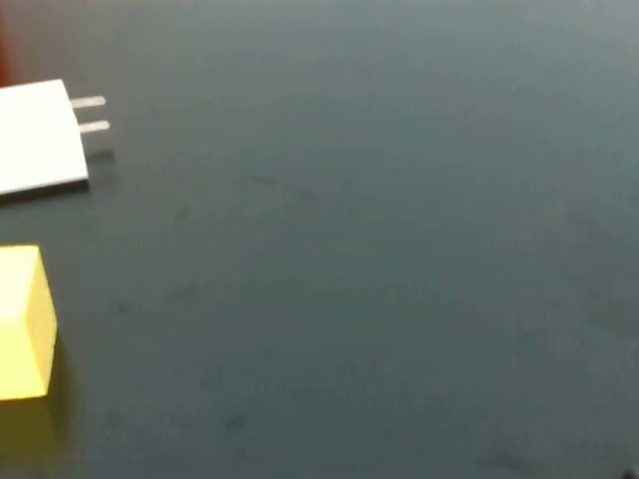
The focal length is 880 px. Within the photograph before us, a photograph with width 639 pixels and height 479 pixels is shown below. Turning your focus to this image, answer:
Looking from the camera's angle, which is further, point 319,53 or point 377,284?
point 319,53

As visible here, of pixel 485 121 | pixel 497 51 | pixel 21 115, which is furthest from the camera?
pixel 497 51

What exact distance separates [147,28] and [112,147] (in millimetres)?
121

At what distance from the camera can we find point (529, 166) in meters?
0.40

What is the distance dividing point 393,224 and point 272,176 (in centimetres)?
6.1

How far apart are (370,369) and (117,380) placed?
0.09 m

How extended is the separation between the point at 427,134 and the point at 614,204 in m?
0.09

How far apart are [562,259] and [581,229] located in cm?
2.4

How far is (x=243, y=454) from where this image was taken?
270 mm

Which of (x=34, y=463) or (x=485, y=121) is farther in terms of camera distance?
(x=485, y=121)

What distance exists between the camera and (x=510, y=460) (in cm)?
27.1

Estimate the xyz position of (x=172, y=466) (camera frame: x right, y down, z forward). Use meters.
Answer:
(-0.045, 0.069, 0.266)

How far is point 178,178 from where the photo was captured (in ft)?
1.27

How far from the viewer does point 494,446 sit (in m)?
0.28

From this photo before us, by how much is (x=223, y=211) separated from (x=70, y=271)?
6.8 centimetres

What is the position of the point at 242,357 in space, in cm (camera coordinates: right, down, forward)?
(-2.7, 4.1, 30.3)

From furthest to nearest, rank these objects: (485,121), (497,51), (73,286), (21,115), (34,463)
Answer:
1. (497,51)
2. (485,121)
3. (21,115)
4. (73,286)
5. (34,463)

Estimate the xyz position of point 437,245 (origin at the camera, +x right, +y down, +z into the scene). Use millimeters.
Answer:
(48, 2, 355)

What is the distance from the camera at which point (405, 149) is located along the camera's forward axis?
41.1 centimetres

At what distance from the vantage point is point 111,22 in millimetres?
504

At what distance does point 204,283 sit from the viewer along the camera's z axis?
33.4cm

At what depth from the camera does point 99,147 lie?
1.329 feet

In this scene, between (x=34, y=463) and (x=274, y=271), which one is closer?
(x=34, y=463)
